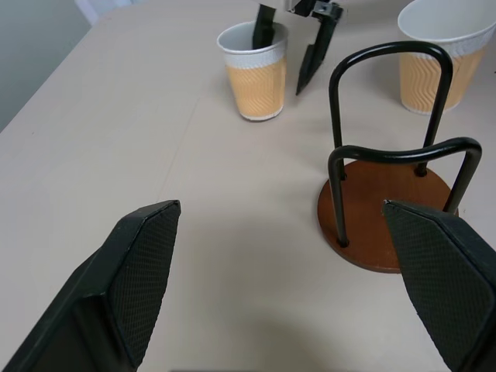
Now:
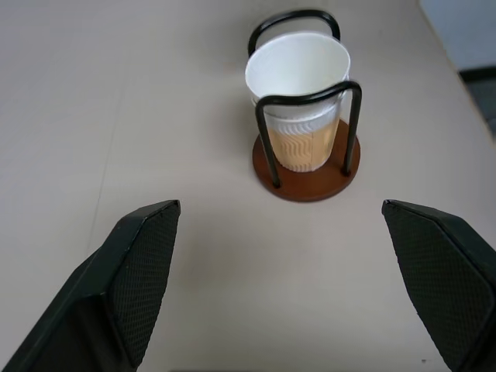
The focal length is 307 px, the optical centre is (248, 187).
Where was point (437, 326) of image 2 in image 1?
on the gripper
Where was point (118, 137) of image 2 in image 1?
[180, 168]
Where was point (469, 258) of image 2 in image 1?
on the gripper
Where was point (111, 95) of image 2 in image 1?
[181, 124]
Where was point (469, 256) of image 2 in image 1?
on the gripper
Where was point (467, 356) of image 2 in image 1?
on the gripper
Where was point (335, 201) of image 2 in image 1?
hidden
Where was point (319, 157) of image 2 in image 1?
hidden
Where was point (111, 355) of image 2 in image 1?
on the gripper
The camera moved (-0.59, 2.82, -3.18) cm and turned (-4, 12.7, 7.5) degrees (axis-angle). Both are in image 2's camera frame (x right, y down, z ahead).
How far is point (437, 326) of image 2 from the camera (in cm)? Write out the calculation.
In image 1: it moves with the camera, so can't triangulate
Depth by eye ≈ 7.4 cm
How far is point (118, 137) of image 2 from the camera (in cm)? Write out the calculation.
In image 1: (180, 168)
Lens distortion: small
With the camera's turn undone = (180, 168) rotated by (4, -12.7, -7.5) degrees = (99, 159)
Disparity in y = 159 - 137 = 22 px
Pixels from centre = 159 - 187 = -28 px
Depth = (focal length * move down - pixels from centre * move ahead) / disparity = (307 * 2.82 - (-28) * (-3.18)) / 22 = (865.74 - 89.04) / 22 = 776.7 / 22 = 35.3 cm
